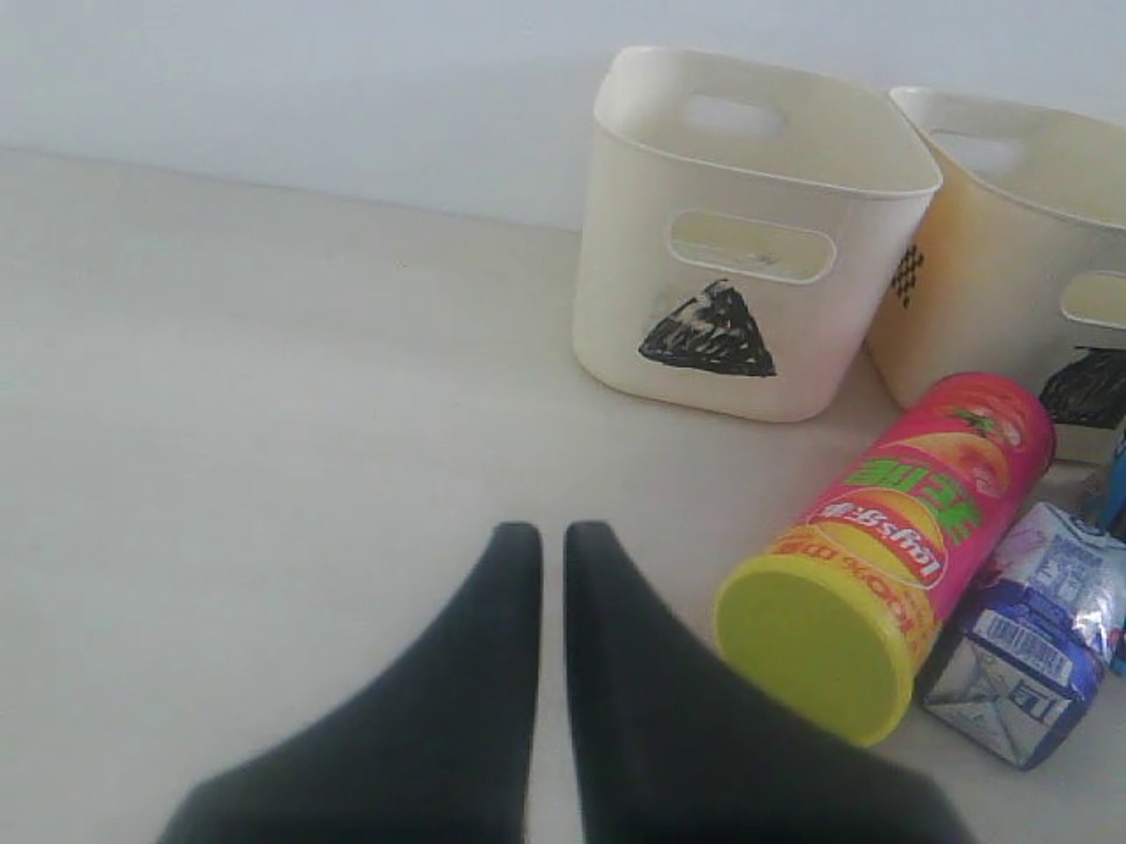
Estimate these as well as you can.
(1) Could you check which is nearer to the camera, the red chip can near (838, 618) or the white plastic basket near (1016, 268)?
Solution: the red chip can
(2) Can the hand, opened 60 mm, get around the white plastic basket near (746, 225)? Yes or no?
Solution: no
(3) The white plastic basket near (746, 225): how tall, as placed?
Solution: about 145 mm
